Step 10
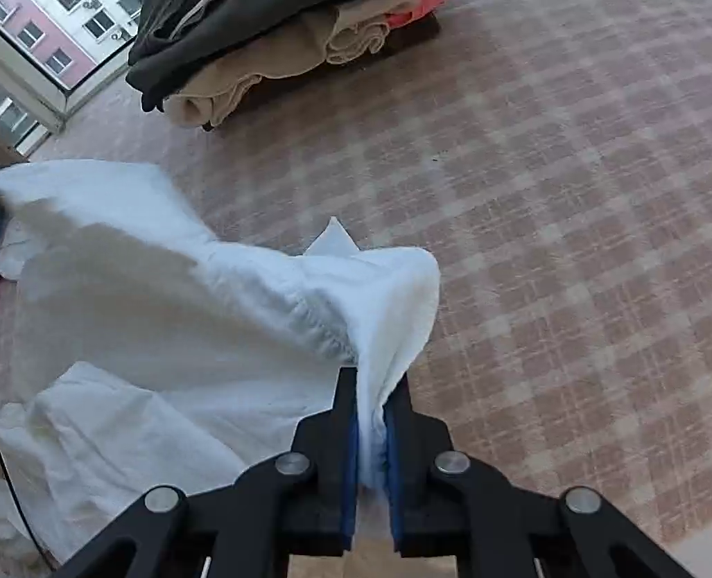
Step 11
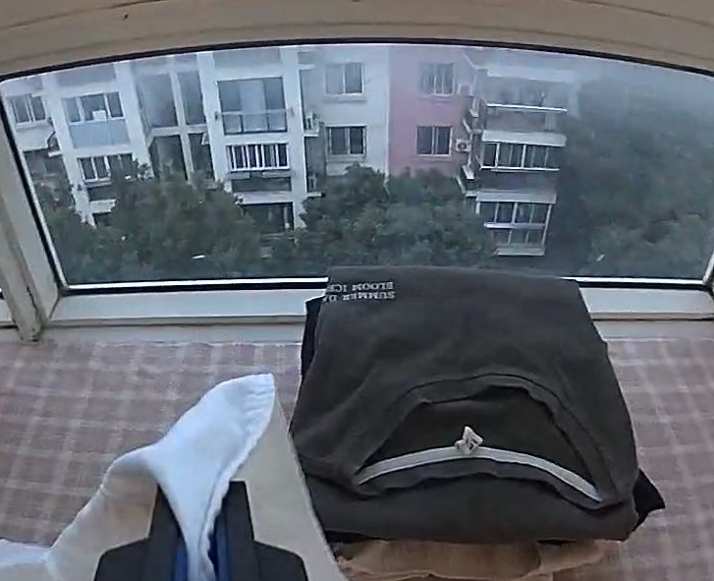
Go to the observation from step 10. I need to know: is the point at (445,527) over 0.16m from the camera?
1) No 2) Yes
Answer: 1)
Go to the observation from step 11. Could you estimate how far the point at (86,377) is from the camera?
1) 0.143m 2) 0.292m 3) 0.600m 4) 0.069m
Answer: 3)
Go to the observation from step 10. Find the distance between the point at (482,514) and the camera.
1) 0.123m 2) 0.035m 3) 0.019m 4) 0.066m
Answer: 4)
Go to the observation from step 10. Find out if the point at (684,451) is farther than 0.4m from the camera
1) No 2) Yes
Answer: 1)
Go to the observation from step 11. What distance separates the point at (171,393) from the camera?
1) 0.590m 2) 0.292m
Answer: 1)
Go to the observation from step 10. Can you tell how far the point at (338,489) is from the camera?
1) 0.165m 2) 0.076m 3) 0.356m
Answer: 2)
